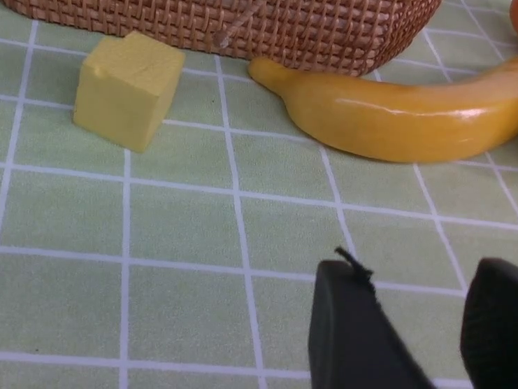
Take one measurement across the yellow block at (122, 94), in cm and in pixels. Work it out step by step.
Real size ≈ 4.7 cm
Edges: (104, 138), (146, 36)
Size in the image = sqrt((146 - 104)^2 + (138 - 36)^2) = 110 px
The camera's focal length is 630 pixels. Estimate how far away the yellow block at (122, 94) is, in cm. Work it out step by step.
Depth = focal length * real size / size in the image = 630 * 4.7 / 110 = 26.9 cm
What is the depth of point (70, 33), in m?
0.31
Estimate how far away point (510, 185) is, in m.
0.34
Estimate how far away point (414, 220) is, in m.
0.30
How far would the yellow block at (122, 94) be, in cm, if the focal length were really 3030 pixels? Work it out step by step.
Depth = focal length * real size / size in the image = 3030 * 4.7 / 110 = 129.5 cm
